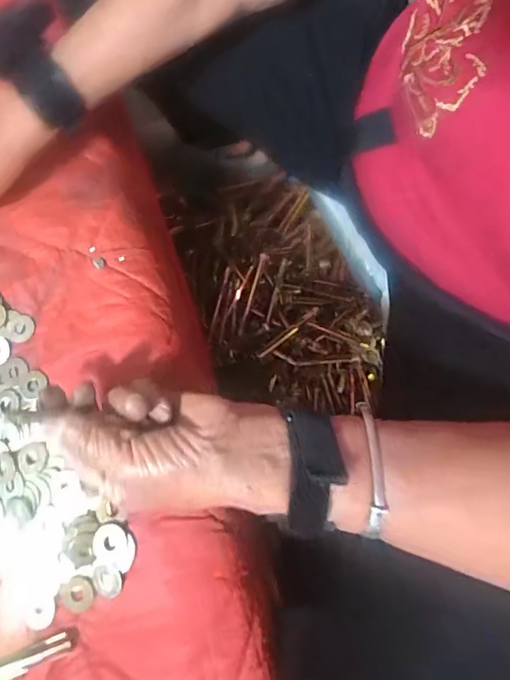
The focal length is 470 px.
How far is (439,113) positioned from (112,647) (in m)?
0.38

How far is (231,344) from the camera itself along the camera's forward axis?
60.5cm

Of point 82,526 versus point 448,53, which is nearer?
point 448,53

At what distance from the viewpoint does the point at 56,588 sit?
0.35 meters

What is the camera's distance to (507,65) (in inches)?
8.68

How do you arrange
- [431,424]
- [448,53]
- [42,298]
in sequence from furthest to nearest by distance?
[42,298] → [431,424] → [448,53]

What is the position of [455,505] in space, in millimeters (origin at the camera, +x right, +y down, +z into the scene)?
(99, 75, 301)

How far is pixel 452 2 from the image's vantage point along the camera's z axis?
23.2cm

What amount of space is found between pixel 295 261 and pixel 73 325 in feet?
1.20

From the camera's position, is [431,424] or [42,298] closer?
[431,424]

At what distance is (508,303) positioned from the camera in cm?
32.7

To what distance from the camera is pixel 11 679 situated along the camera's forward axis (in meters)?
0.35

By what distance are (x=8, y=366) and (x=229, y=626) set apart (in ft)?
0.74

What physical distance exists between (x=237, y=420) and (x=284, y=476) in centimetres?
3.8

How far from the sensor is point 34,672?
13.76 inches

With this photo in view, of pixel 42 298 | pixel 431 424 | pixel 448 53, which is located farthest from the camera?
pixel 42 298

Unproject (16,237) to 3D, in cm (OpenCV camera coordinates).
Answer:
(-20.1, -8.7, 36.1)

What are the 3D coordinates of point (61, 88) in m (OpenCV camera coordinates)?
(-0.139, -0.181, 0.288)

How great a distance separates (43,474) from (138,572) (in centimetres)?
8.9

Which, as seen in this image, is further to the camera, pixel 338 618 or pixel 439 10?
pixel 338 618

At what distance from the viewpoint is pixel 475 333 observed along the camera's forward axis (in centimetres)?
42.5

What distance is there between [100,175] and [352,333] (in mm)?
409

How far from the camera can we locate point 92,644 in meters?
0.35
